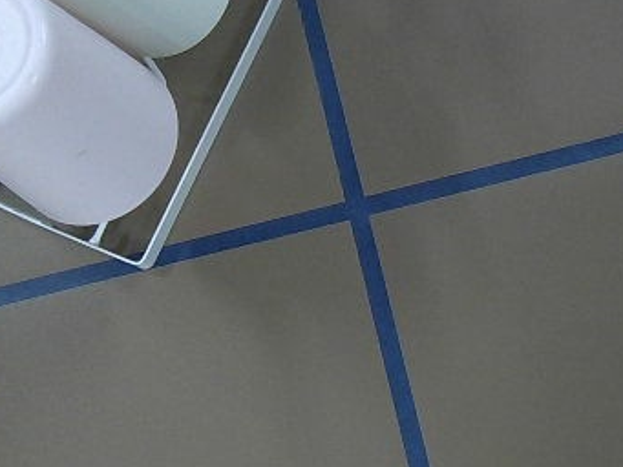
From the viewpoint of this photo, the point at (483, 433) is 40 centimetres away.
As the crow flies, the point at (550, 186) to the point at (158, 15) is 20 centimetres.
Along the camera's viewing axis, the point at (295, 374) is 42 centimetres out.
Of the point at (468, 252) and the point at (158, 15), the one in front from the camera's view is the point at (158, 15).
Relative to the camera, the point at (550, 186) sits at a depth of 42 centimetres.
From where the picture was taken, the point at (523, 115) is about 43 centimetres away.
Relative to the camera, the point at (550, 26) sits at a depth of 44 centimetres.
